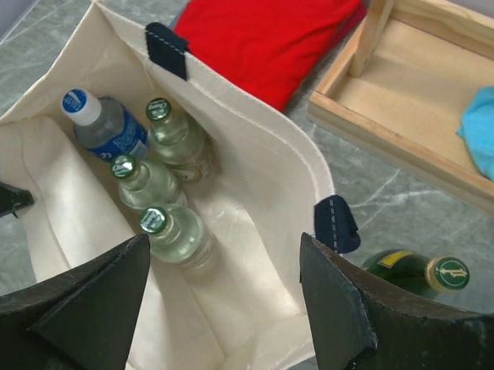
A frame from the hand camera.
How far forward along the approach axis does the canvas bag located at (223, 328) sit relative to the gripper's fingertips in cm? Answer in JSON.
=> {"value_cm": 6.8}
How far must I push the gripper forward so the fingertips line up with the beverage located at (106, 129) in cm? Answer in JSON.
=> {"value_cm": 18.8}
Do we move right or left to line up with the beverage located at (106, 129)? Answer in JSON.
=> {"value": "left"}
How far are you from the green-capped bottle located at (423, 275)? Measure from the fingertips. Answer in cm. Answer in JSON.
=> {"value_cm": 21.0}
